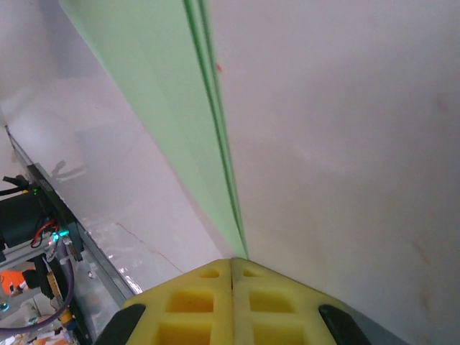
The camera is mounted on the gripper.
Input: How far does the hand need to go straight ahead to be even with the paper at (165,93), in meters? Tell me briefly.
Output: 0.024 metres along the approach axis.
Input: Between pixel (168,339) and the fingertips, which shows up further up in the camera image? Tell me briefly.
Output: In the camera image, the fingertips appear further up.
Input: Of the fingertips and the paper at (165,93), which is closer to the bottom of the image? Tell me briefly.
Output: The fingertips are nearer the bottom of the image than the paper at (165,93).
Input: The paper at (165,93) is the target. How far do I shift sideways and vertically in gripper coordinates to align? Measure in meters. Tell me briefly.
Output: You'd move 0.022 metres left and 0.054 metres up.
